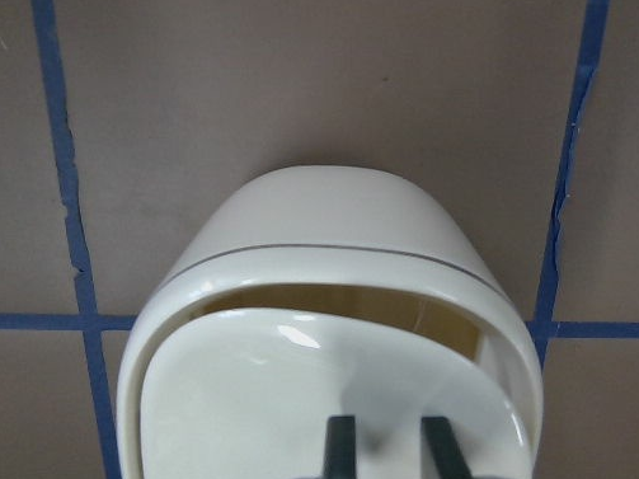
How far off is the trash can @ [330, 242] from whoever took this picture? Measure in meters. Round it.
Roughly 0.17 m from the viewpoint.
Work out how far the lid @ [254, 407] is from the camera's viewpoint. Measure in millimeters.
Somewhere near 164 mm.
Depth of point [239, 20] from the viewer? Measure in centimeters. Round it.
About 26 cm from the camera.
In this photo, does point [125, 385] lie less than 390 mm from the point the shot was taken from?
yes
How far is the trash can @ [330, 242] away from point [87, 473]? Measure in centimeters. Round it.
The distance is about 28 cm.
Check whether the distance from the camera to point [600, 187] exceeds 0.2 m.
yes
